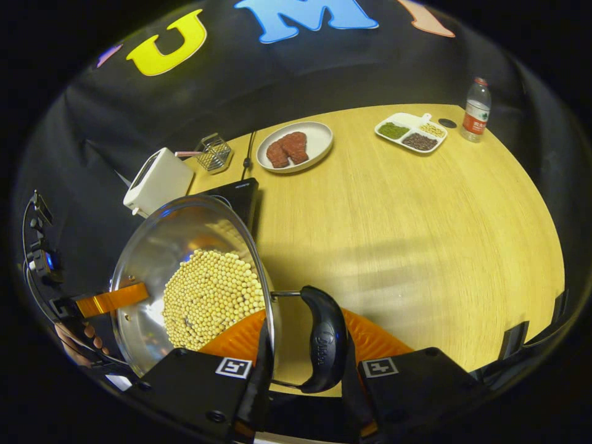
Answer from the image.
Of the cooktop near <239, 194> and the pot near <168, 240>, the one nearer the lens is the pot.
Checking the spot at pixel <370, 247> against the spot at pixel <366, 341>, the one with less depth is the spot at pixel <366, 341>.
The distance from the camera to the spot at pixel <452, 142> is 33.2 cm.
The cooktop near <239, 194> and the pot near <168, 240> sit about 20.4 cm from each other.
